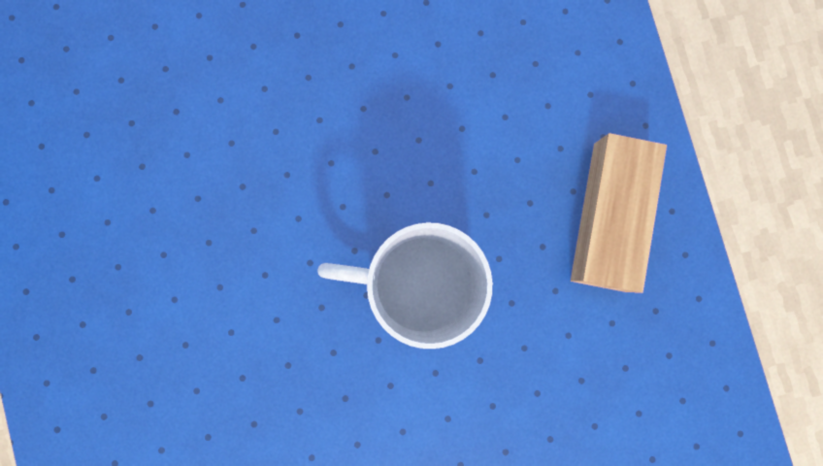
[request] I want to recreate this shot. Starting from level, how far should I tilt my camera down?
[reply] 85°
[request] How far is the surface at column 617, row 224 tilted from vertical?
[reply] 90°
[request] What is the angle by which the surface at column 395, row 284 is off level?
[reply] 0°
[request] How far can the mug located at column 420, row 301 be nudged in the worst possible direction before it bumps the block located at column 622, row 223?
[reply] 0.08 meters
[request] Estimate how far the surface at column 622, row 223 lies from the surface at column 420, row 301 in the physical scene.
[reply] 0.16 meters
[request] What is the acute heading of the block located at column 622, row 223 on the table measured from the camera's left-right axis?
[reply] 79°
